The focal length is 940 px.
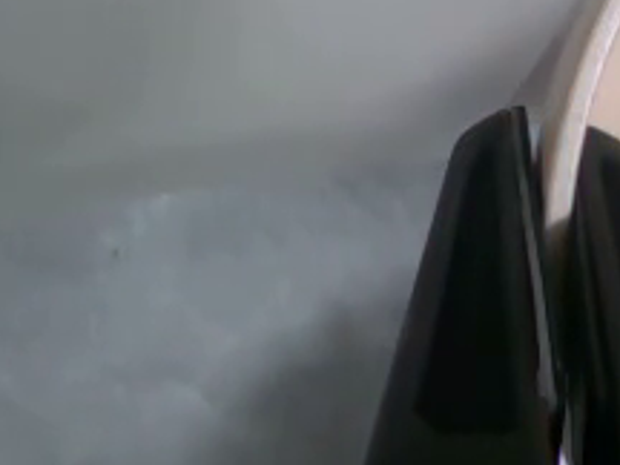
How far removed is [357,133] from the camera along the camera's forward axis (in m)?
0.703

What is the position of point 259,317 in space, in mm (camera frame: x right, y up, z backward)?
(-38, -69, -788)

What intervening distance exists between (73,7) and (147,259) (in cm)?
37.2

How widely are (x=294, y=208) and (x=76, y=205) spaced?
17.4cm

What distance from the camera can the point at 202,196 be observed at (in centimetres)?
79.3

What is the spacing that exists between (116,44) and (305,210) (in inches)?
13.80

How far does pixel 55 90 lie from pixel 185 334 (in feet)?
1.005

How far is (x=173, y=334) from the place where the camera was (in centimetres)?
77.6

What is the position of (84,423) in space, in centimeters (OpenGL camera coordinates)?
(-16.7, -14.5, -75.8)

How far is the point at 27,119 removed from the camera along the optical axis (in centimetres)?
54.8

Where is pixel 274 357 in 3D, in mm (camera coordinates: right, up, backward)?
(-26, -102, -783)

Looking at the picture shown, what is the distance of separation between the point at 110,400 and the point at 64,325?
0.223 feet

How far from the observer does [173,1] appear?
44.6 centimetres

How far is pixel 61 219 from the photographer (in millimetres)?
776

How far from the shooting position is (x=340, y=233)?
808mm

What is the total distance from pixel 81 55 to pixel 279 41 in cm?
10.0

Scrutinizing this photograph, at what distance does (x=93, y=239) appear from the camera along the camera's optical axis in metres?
0.781

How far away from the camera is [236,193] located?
80.0 cm
